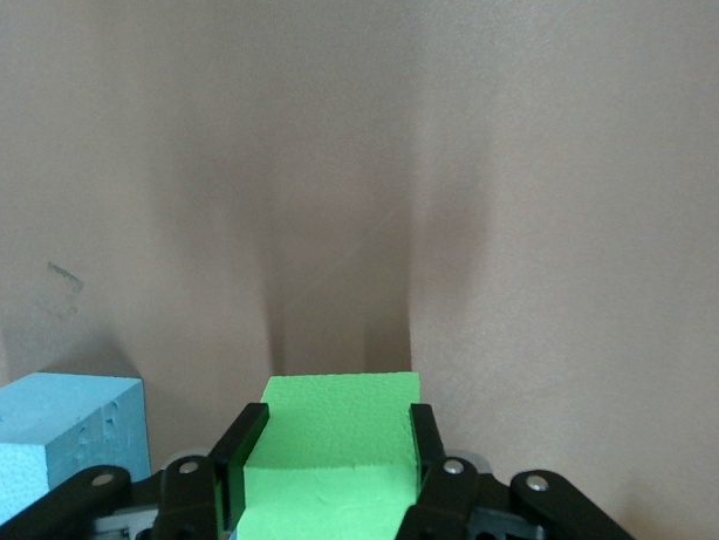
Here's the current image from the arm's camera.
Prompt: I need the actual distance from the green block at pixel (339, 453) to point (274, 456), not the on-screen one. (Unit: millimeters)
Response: I'd say 19 mm.

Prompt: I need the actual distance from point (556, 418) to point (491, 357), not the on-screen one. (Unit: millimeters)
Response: I'd say 41 mm.

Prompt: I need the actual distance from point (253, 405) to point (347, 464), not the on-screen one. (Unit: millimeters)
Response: I'd say 43 mm.

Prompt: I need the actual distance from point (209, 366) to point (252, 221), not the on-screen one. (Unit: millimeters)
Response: I'd say 74 mm.

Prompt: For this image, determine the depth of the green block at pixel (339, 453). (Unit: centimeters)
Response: Roughly 13.4 cm from the viewpoint.

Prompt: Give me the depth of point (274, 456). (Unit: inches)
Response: Close to 5.3 in.

